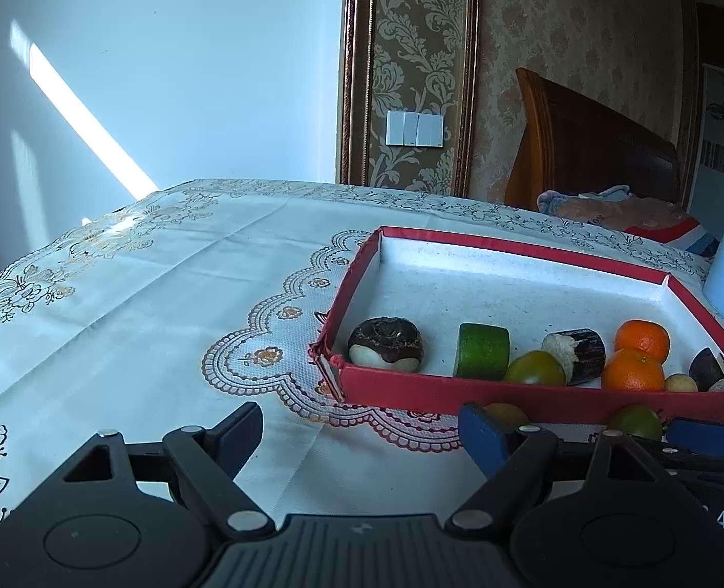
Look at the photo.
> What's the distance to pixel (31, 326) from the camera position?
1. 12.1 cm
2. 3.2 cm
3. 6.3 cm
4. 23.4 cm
4
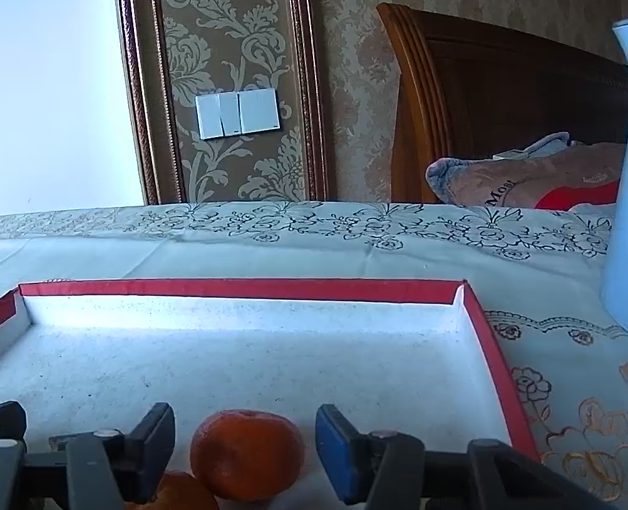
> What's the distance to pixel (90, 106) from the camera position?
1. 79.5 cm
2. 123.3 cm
1
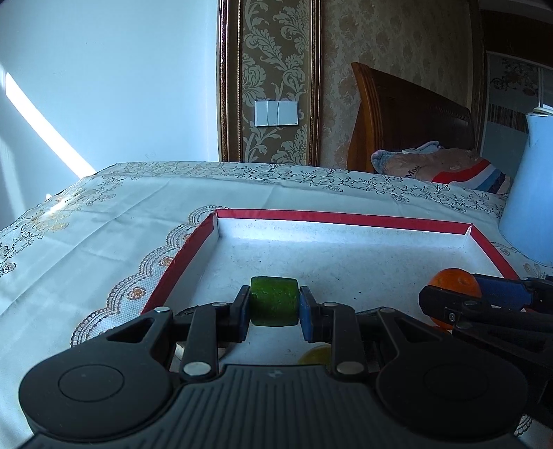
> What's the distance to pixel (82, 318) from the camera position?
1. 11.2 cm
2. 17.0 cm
2
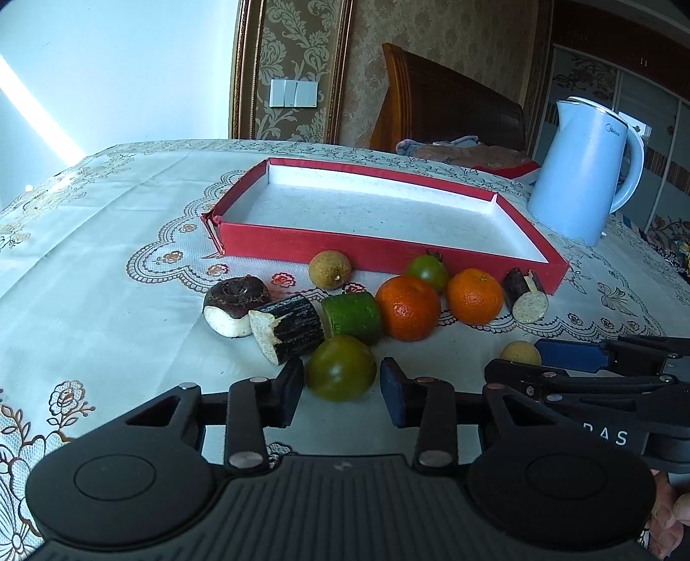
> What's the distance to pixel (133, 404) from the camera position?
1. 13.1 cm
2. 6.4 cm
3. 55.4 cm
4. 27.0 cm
1
